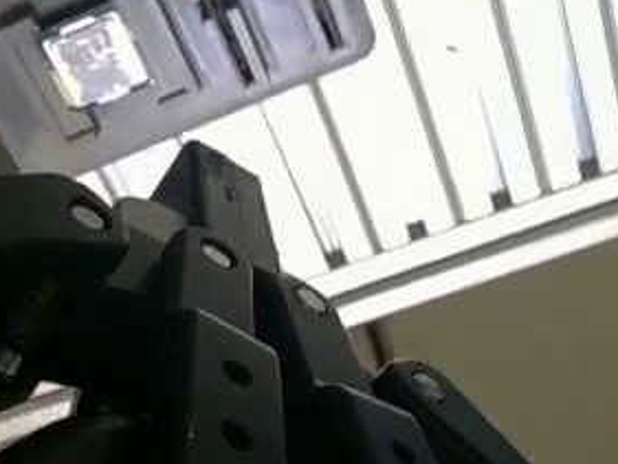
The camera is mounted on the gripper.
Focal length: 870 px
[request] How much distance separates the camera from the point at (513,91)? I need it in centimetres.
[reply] That's 38.4cm.
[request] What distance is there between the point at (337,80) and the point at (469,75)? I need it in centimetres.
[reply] About 5.5cm, straight-line.
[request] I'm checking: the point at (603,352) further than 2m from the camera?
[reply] no
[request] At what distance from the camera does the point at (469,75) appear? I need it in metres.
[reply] Around 0.377m.
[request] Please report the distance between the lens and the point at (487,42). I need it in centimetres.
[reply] Maybe 37.1cm.
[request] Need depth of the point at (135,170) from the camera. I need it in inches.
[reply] Approximately 15.0in.
